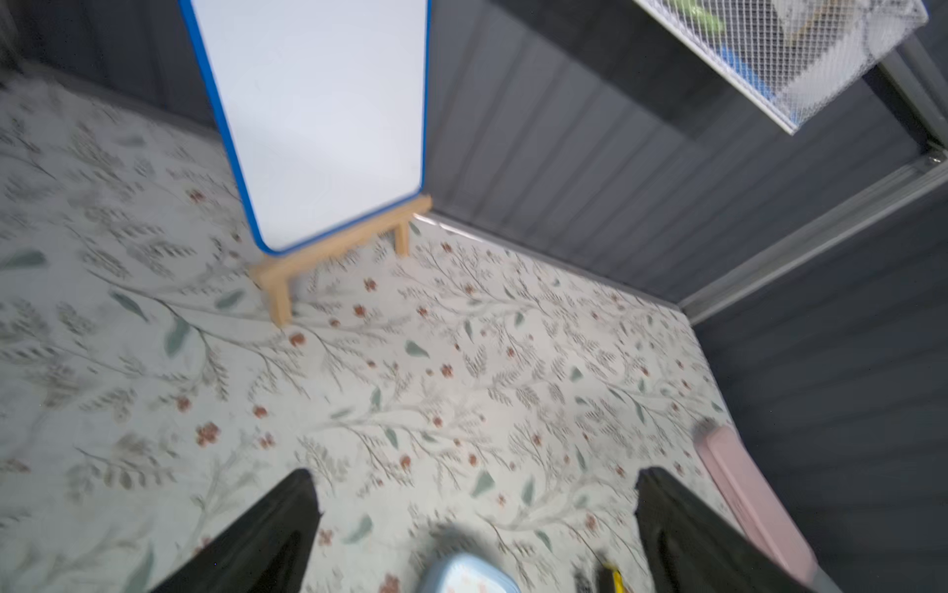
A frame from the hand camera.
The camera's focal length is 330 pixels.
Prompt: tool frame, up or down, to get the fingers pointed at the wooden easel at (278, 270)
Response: down

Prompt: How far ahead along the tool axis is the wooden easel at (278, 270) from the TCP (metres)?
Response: 0.216 metres

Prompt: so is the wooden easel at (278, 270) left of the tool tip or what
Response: yes

